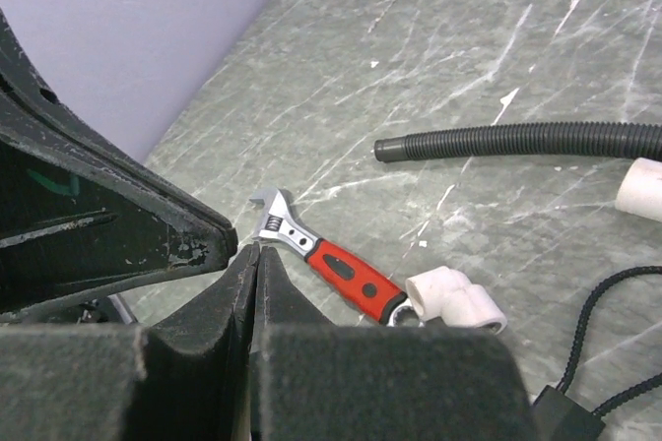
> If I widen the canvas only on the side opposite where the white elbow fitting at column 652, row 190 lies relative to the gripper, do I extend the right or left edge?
left
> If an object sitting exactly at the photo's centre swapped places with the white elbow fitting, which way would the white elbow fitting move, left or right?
left
